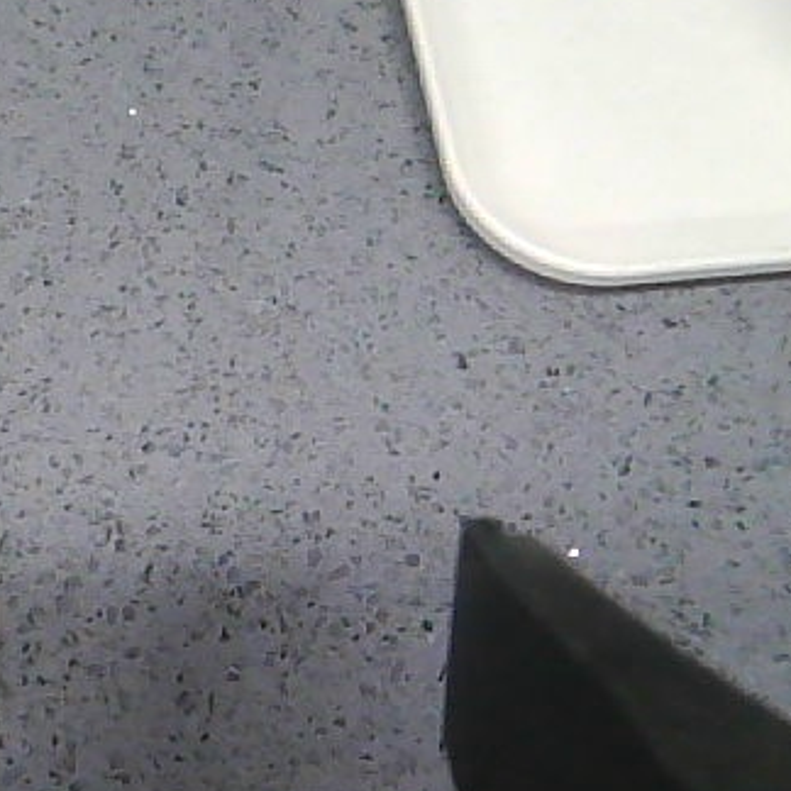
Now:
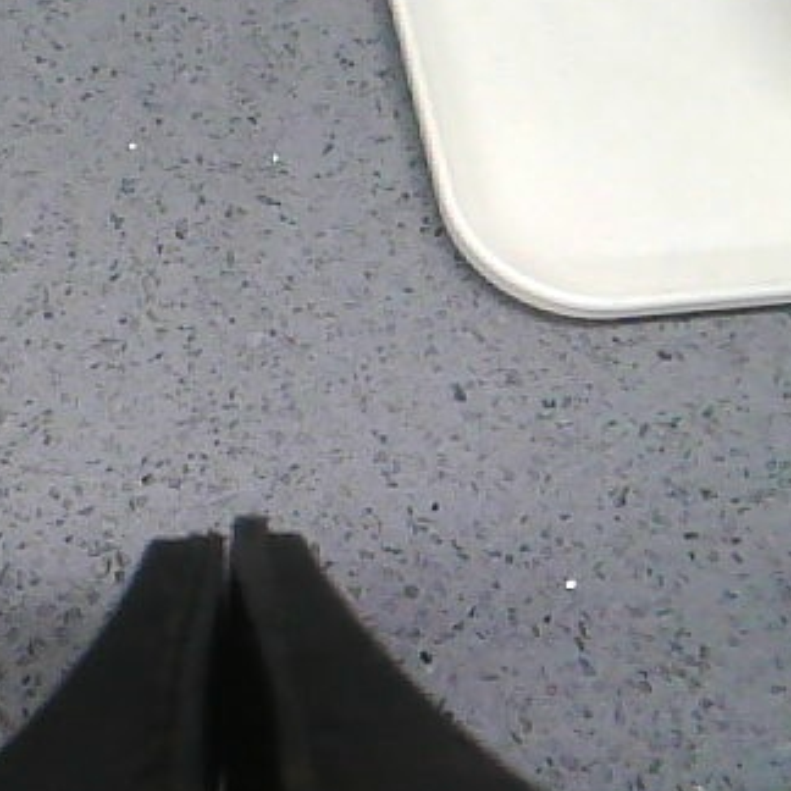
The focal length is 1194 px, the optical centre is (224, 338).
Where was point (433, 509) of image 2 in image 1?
[435, 477]
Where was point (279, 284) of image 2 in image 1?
[281, 251]
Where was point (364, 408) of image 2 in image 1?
[366, 376]
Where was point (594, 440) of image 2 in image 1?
[598, 408]
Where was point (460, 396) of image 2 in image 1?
[462, 364]
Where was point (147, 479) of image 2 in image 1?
[148, 447]
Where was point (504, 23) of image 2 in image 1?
out of view
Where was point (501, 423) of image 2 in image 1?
[504, 391]
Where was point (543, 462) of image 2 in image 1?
[546, 431]
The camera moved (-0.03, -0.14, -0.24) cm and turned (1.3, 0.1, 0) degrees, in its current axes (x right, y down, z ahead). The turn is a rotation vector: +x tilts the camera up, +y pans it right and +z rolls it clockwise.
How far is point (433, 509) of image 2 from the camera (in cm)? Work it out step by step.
Match in image 1: (435, 477)
Lens distortion: small
Without the rotation = (435, 477) rotated by (-1.3, -0.1, 0) degrees = (433, 504)
Disparity in y = 504 - 509 = -5 px, too small to triangulate
Depth by eye ≈ 25.3 cm
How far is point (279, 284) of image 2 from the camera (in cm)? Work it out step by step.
Match in image 1: (281, 251)
Lens distortion: small
Without the rotation = (281, 251) rotated by (-1.3, -0.1, 0) degrees = (279, 278)
Disparity in y = 278 - 284 = -6 px, too small to triangulate
Depth by eye ≈ 27.5 cm
